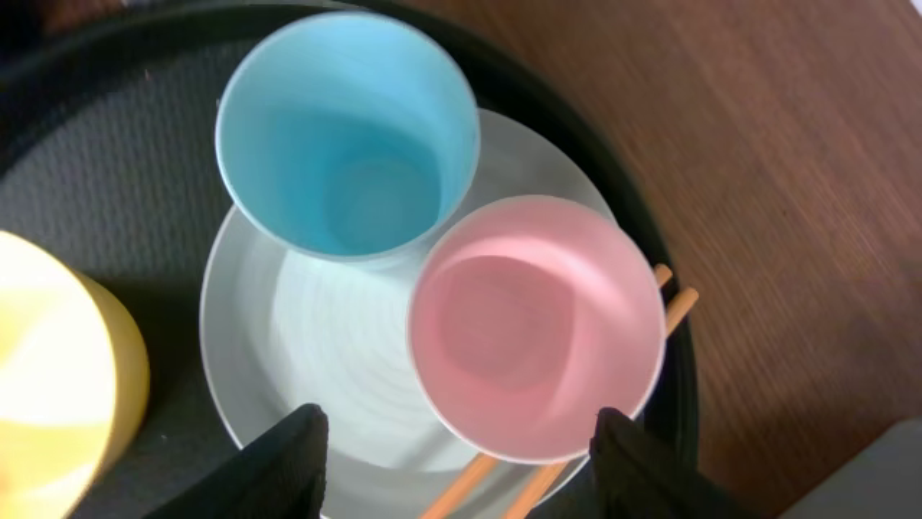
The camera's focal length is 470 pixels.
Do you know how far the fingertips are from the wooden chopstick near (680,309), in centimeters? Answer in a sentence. Right now, the wooden chopstick near (680,309) is 14.6 cm from the gripper tips.
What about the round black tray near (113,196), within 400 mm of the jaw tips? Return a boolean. true
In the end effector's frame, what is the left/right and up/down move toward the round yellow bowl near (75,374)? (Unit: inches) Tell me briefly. Go 6.4 in to the left and 2.2 in down.
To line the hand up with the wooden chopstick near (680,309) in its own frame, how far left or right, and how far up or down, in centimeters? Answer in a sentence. The gripper should go 9.7 cm to the right and 3.3 cm down.
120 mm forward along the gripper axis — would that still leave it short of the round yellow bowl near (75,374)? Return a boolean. false
